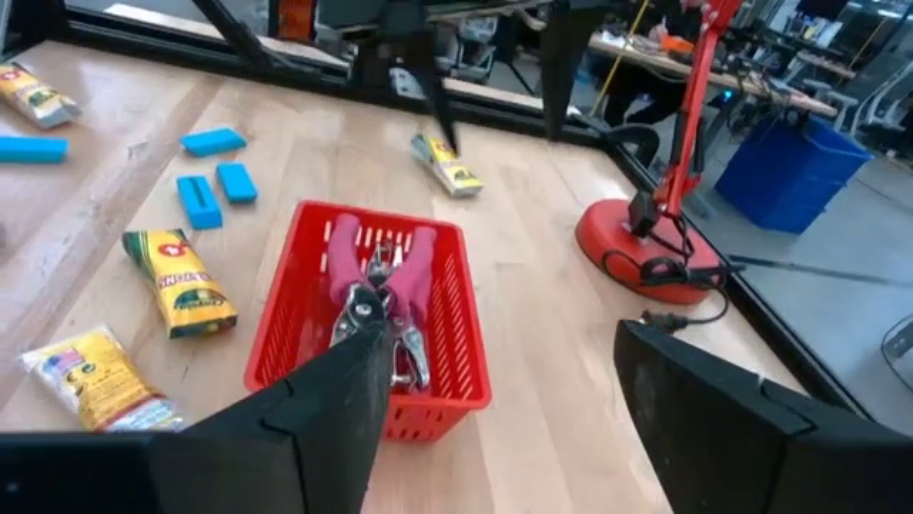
Which side of centre, left or right, is the only one the small blue rectangular block at pixel (238, 187) is present in?
left
In a selfie-style mirrored version of this photo, is the red basket at pixel (300, 313) on the left side?
no
